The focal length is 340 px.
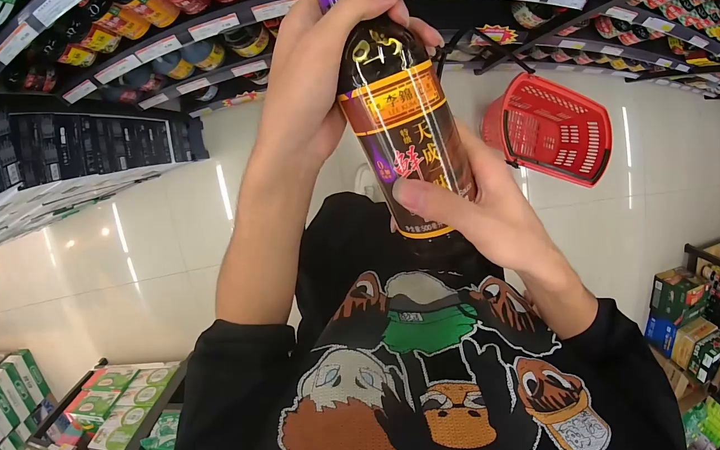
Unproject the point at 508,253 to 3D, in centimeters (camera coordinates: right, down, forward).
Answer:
(10.4, 1.8, 22.5)

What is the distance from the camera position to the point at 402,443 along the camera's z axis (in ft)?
0.624

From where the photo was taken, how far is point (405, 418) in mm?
210

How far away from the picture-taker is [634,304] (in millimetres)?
1380

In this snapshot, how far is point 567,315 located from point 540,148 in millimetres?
1154

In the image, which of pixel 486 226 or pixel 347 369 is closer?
pixel 486 226

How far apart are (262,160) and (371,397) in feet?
0.609

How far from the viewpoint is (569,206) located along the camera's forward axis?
4.146 feet

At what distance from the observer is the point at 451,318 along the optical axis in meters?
0.302

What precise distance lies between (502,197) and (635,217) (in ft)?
5.440

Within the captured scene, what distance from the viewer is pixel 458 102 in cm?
119.7

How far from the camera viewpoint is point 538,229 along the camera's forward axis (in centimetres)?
23.0

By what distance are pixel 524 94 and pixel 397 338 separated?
1.079 meters

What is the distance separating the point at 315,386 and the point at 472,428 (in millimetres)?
123

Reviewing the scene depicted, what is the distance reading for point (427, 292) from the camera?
348 millimetres

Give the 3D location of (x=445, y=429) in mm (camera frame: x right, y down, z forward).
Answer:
(57, 136, 194)

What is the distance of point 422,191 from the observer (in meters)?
0.209

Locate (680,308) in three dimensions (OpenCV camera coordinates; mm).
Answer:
(1666, 377, 1139)

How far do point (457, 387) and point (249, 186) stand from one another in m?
0.213
